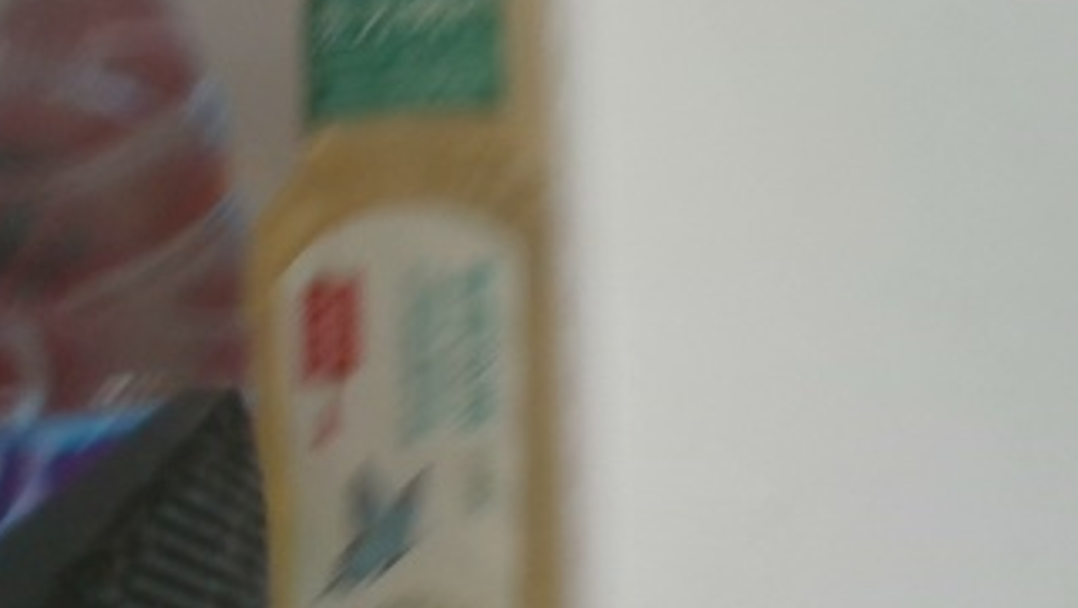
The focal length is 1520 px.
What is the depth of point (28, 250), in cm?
25.3
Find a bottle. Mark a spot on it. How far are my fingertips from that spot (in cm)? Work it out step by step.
Where the fingertips would meet: pixel (737, 494), depth ≈ 11.9 cm
Bottle: pixel (401, 233), depth ≈ 25.1 cm
Forward = object depth - fingertip depth = 25.1 - 11.9 = 13.2 cm
Right of the fingertips ≈ -5.1 cm
Down from the fingertips ≈ -0.9 cm
Distance = √(forward² + right² + down²) = √(13.2² + (-5.1)² + (-0.9)²) = 14.2 cm
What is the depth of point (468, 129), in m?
0.258
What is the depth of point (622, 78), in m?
0.358
